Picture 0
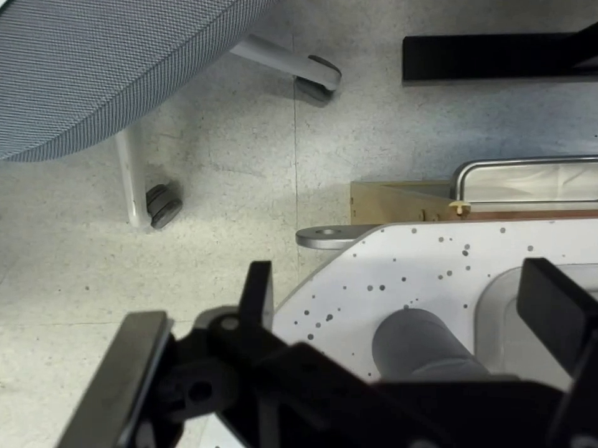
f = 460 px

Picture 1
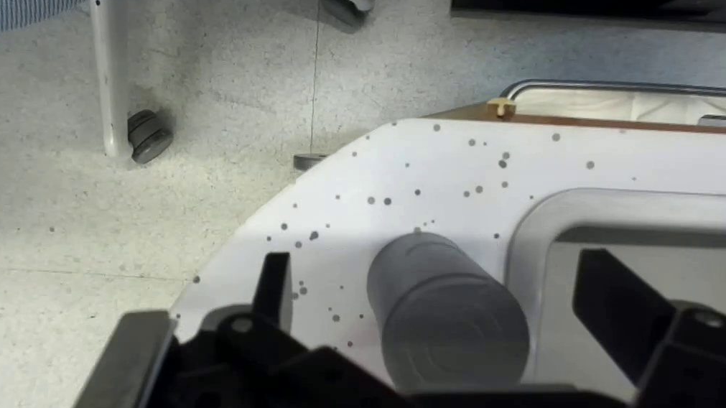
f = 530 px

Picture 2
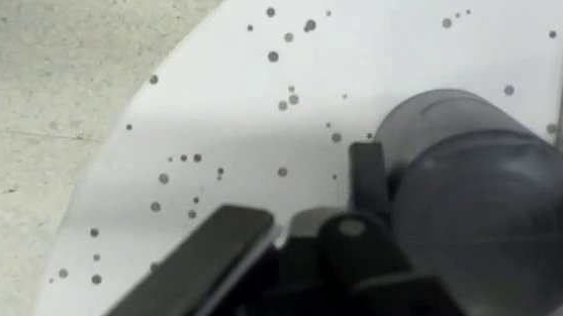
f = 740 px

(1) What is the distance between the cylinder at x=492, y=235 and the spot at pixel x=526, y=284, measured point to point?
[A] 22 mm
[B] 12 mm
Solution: [B] 12 mm
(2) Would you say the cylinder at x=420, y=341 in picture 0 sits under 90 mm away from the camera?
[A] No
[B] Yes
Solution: [A] No
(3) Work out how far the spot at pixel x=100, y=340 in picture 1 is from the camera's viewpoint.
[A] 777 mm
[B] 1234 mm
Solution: [A] 777 mm
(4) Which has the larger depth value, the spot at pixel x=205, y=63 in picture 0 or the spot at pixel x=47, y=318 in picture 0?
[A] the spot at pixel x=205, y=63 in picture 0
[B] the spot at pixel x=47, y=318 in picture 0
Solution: [B] the spot at pixel x=47, y=318 in picture 0
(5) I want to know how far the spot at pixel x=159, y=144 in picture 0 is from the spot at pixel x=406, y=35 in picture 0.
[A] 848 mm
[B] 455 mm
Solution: [B] 455 mm
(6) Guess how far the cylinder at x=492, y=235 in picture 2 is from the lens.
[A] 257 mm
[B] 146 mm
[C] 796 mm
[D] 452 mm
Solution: [B] 146 mm
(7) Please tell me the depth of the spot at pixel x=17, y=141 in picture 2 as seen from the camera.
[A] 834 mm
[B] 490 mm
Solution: [A] 834 mm
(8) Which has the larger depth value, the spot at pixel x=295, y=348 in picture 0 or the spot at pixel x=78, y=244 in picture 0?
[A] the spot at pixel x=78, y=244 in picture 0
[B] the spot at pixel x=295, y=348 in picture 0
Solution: [A] the spot at pixel x=78, y=244 in picture 0
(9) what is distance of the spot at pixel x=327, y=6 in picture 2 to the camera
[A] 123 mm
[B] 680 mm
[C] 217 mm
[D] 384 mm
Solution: [C] 217 mm
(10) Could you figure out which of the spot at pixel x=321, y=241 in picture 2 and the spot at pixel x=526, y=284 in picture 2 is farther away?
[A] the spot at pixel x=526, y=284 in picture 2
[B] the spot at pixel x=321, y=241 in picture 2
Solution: [A] the spot at pixel x=526, y=284 in picture 2
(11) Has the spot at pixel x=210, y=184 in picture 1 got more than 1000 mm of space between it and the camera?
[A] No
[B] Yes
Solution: [A] No
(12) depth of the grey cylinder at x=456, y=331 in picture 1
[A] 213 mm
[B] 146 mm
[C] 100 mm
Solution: [B] 146 mm
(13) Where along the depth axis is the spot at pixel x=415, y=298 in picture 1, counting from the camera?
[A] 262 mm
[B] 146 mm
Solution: [B] 146 mm
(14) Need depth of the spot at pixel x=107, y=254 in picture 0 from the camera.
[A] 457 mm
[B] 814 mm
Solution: [B] 814 mm
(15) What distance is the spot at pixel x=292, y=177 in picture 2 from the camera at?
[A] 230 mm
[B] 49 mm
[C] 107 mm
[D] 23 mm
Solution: [A] 230 mm
